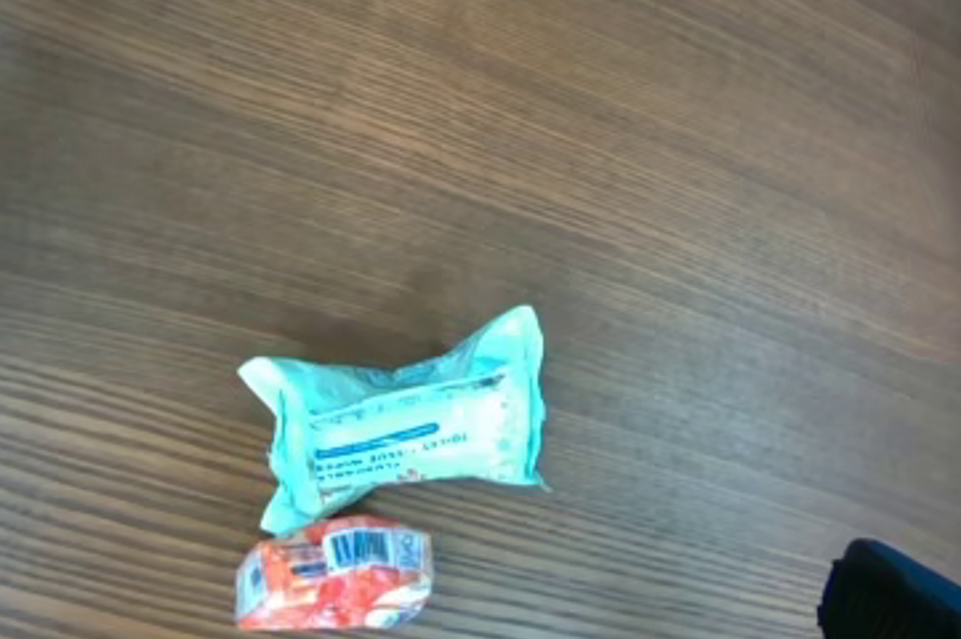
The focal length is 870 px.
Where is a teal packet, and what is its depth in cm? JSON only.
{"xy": [432, 419], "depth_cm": 33.5}
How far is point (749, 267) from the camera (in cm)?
41.9
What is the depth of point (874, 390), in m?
0.447
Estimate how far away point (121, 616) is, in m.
0.358
